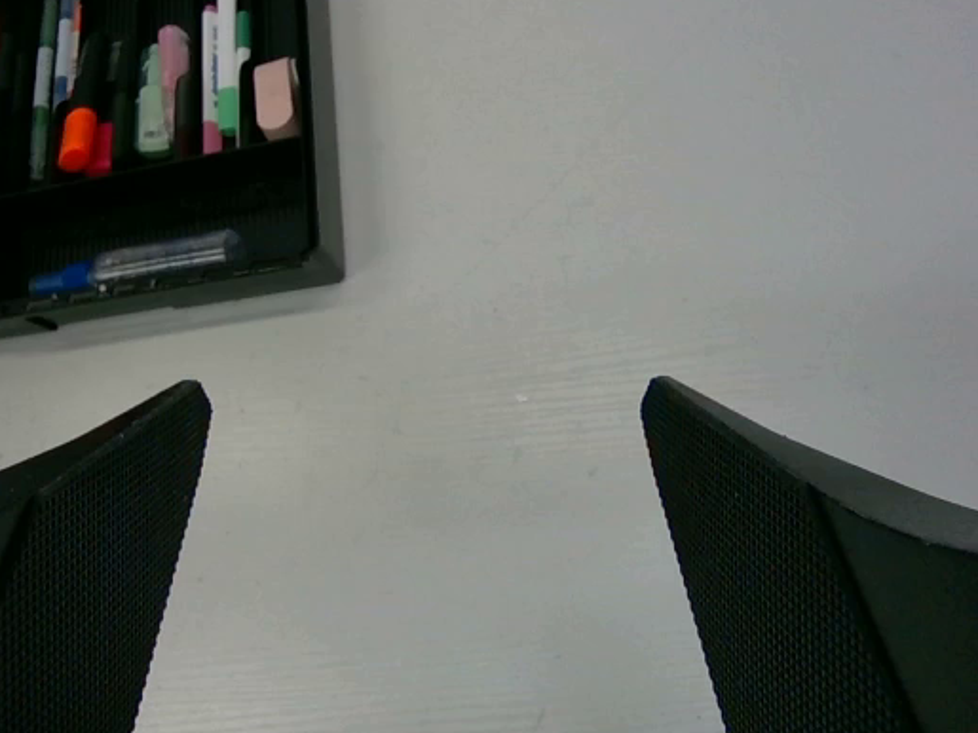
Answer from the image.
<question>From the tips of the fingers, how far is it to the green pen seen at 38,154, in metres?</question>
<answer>Approximately 0.445 metres.</answer>
